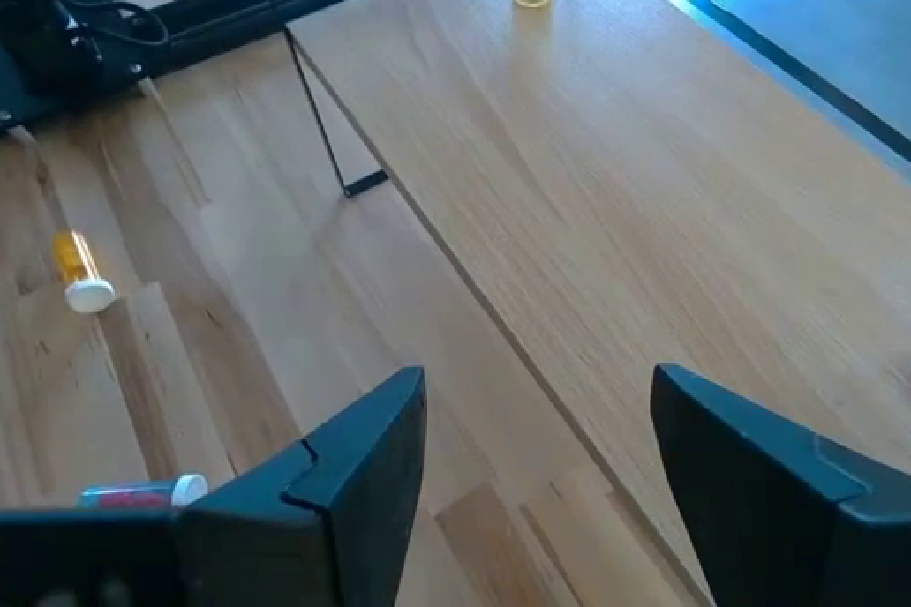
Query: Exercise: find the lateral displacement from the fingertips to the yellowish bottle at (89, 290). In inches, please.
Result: Left 11.2 inches
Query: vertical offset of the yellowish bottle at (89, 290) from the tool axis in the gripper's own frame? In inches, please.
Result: Down 3.1 inches
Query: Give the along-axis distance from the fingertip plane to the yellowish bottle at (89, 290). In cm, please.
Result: 26.1 centimeters
